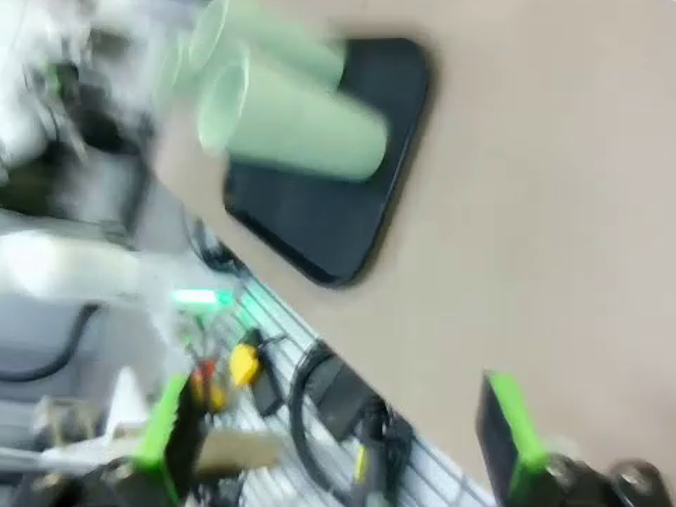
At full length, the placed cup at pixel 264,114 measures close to 17.7 centimeters.
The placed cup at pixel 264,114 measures 7.9 centimeters across.
